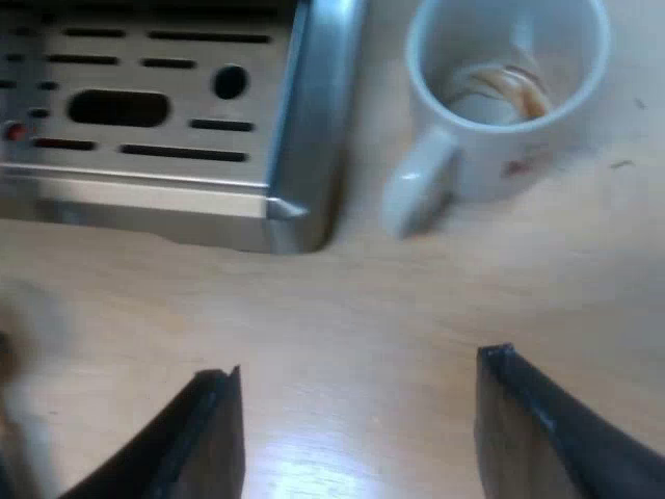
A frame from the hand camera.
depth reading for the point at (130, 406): 13.7 inches
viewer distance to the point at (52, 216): 13.6 inches
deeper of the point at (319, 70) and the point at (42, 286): the point at (42, 286)
